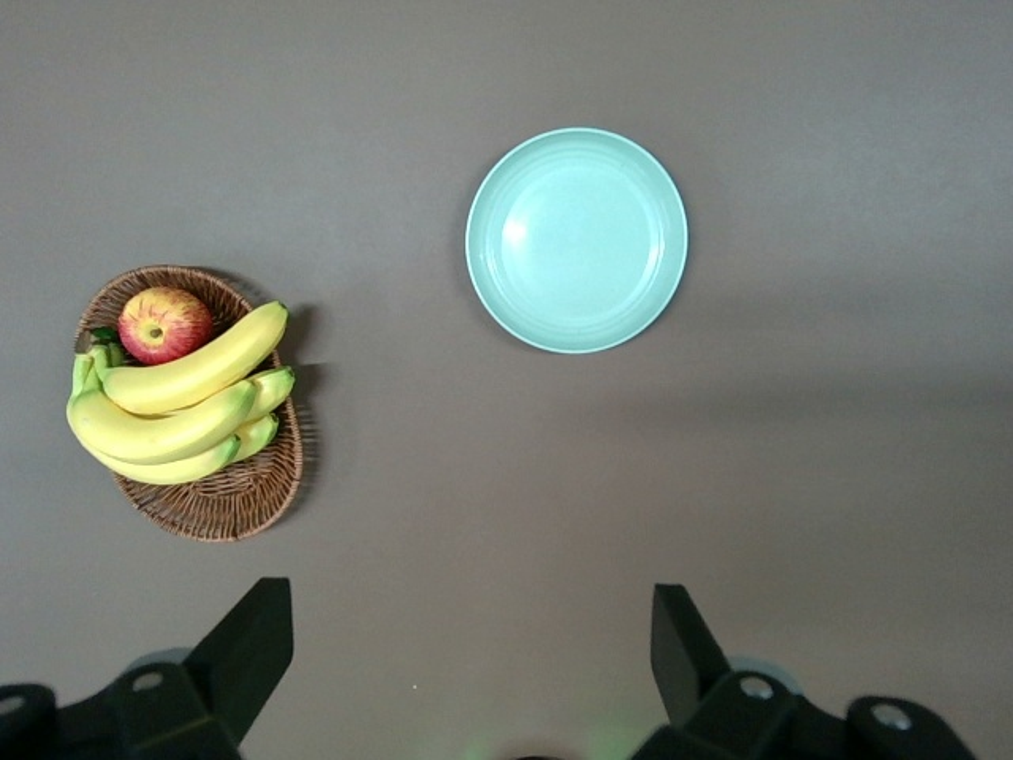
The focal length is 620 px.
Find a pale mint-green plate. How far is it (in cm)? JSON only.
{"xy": [575, 241], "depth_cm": 57.0}
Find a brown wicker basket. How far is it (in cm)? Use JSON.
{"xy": [230, 505], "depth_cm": 63.7}
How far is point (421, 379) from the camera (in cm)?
61.0
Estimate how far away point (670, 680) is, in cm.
13.3
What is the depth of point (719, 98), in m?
0.542
